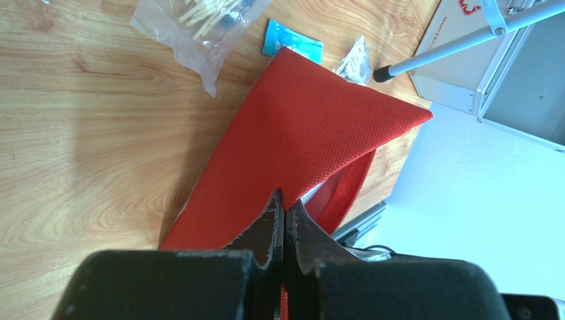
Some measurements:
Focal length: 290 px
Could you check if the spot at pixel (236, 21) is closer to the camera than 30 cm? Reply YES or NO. YES
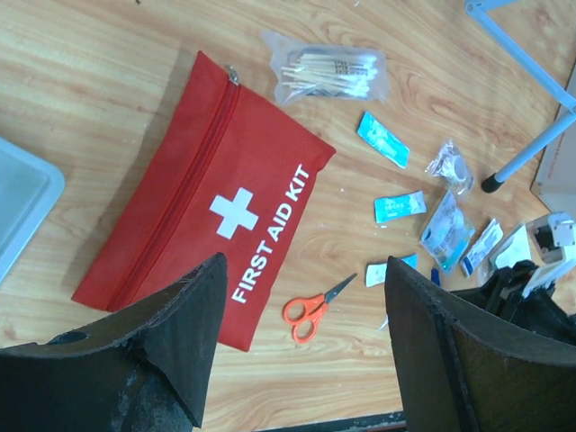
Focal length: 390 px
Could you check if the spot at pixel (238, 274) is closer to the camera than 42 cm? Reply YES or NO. YES
